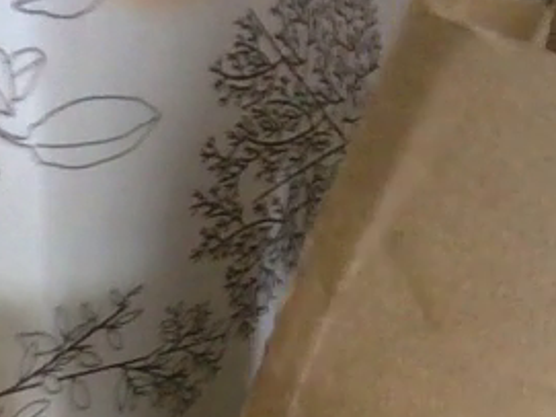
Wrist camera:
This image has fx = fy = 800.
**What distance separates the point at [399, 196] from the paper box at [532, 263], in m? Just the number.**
0.017

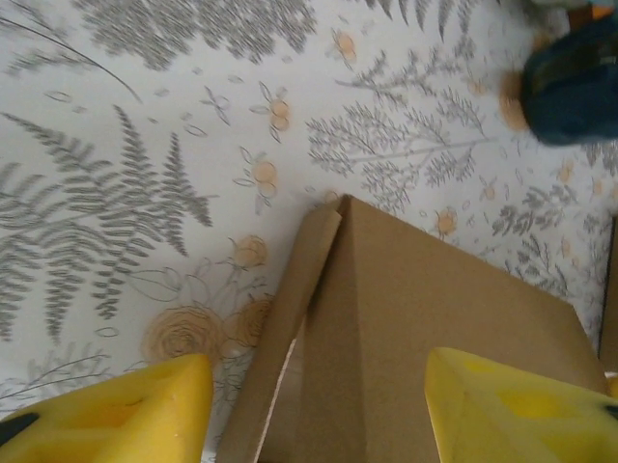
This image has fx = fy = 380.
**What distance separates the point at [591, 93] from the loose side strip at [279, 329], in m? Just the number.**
0.249

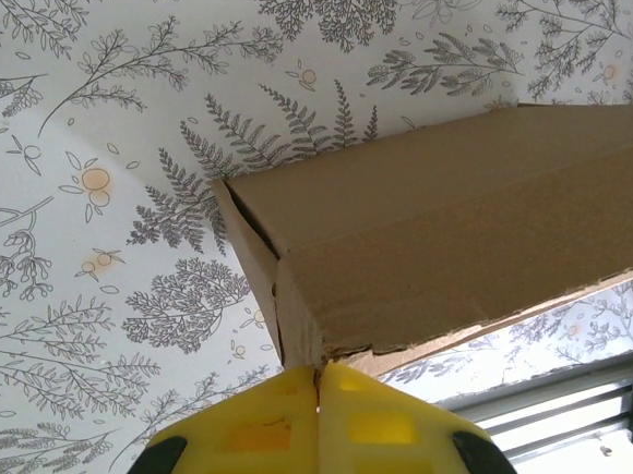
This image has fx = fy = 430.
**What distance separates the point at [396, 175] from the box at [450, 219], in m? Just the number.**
0.049

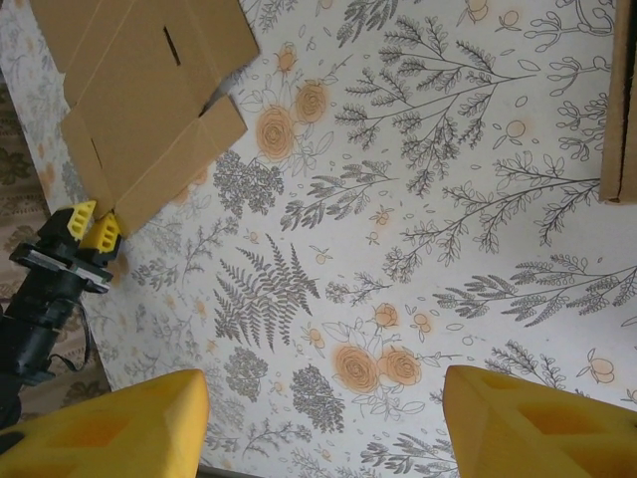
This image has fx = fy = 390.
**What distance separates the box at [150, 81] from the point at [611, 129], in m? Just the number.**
0.372

